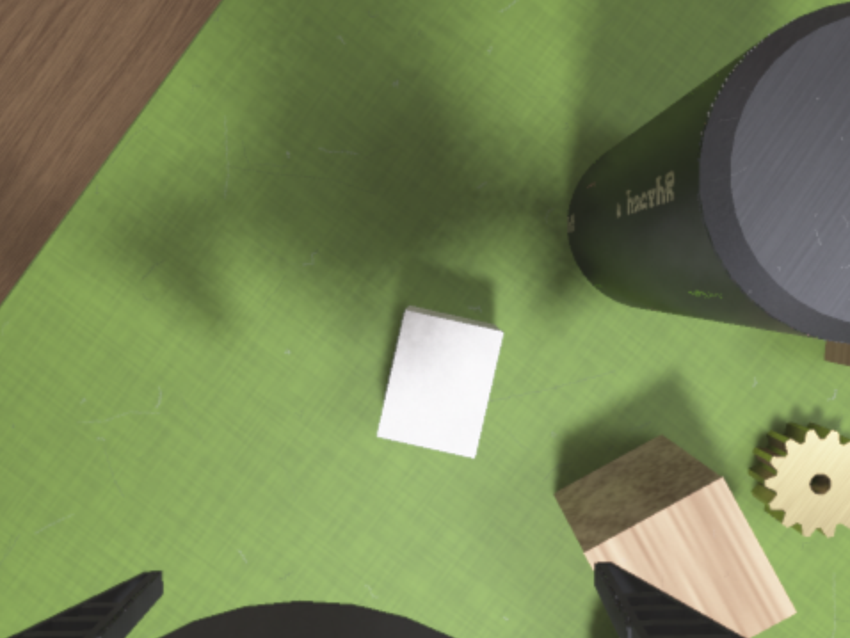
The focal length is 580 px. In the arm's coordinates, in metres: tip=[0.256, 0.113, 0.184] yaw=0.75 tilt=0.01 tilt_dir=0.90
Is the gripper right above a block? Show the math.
Block: at (440, 381)
Where the gripper would land: (401, 455)
Error right in the image ≈ 0.016 m
Error up in the image ≈ 0.035 m
Image right, in the arm's axes = (cos(yaw), sin(yaw)) = (cos(0.75), sin(0.75)) = (0.732, 0.682)
Image up, in the arm's axes = (-sin(yaw), cos(yaw)) = (-0.682, 0.732)
Move = error right × image right + error up × image up = 0.016 × (0.732, 0.682) + 0.035 × (-0.682, 0.732) = (-0.012, 0.037) m
New position = tip + move = (0.256, 0.113) + (-0.012, 0.037) = (0.244, 0.150) m
Distance to move = √((-0.012)² + 0.037²) = 0.039 m
Lined up (within 0.02 m)? 0.039 ≥ 0.02, so no
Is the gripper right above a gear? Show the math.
Gear: at (824, 489)
Where the gripper would land: (401, 455)
Error right in the image ≈ 0.162 m
Error up in the image ≈ -0.013 m
Image right, in the arm's axes = (cos(yaw), sin(yaw)) = (cos(0.75), sin(0.75)) = (0.732, 0.682)
Image up, in the arm's axes = (-sin(yaw), cos(yaw)) = (-0.682, 0.732)
Move = error right × image right + error up × image up = 0.162 × (0.732, 0.682) + (-0.013) × (-0.682, 0.732) = (0.127, 0.101) m
New position = tip + move = (0.256, 0.113) + (0.127, 0.101) = (0.383, 0.214) m
Distance to move = √(0.127² + 0.101²) = 0.162 m
Lined up (within 0.02 m)? 0.162 ≥ 0.02, so no
